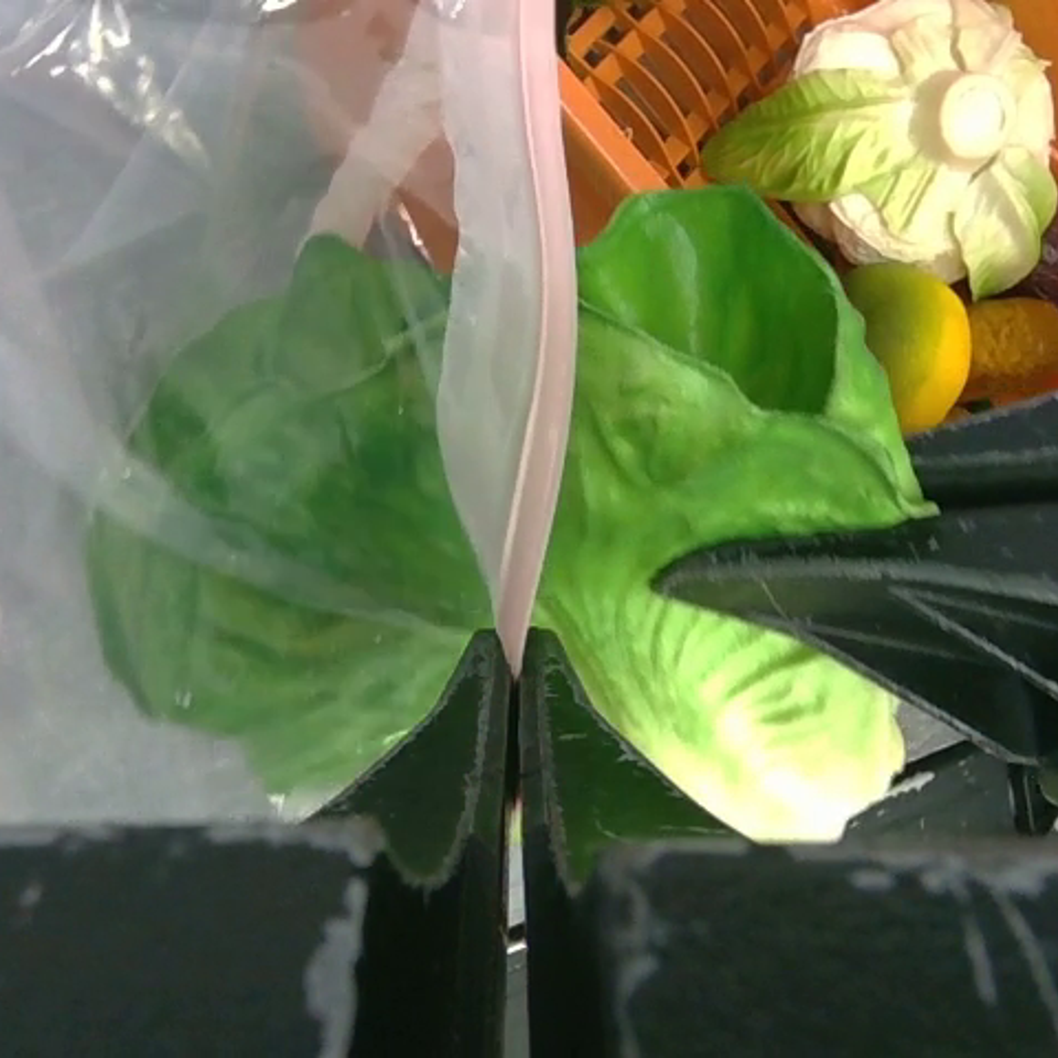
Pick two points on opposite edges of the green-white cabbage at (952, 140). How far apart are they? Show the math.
Physical size ≈ 10.9 cm
Opposite edges: (777, 90), (1050, 168)
Apparent size = √((1050 − 777)² + (168 − 90)²) = 284 px
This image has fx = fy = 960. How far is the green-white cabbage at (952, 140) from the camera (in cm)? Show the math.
Distance from the camera = focal length × physical size / apparent size = 960 × 10.9 / 284 = 36.8 cm
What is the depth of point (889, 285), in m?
0.338
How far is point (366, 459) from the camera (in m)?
0.162
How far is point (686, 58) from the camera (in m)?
0.397
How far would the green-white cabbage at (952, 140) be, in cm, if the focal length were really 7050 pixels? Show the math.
Distance from the camera = focal length × physical size / apparent size = 7050 × 10.9 / 284 = 270.6 cm
